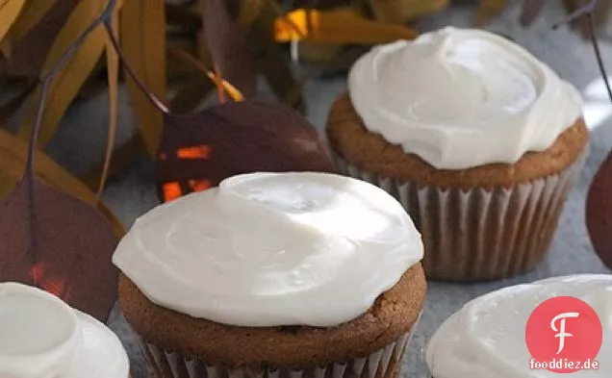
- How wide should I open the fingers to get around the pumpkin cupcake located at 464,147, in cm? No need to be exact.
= 7
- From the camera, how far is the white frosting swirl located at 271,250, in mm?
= 359
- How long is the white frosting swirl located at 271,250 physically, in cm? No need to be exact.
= 7
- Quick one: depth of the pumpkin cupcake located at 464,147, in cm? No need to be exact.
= 41
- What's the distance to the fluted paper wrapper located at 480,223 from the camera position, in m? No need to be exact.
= 0.42
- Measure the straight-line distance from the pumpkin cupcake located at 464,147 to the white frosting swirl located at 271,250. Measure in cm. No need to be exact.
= 7
